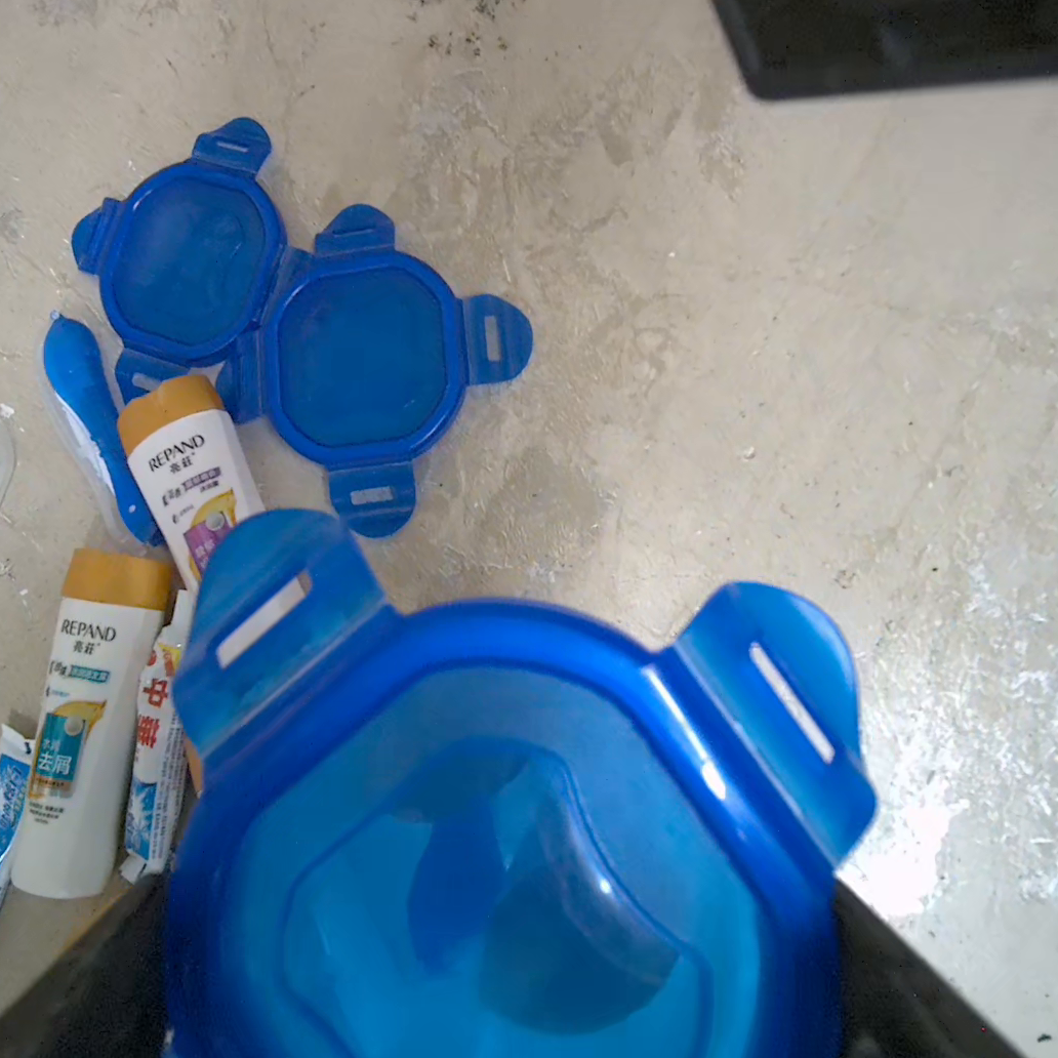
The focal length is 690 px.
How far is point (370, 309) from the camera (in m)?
0.274
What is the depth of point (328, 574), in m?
0.093
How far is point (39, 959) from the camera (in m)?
0.274
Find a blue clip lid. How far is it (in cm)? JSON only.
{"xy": [177, 247], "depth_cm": 29.8}
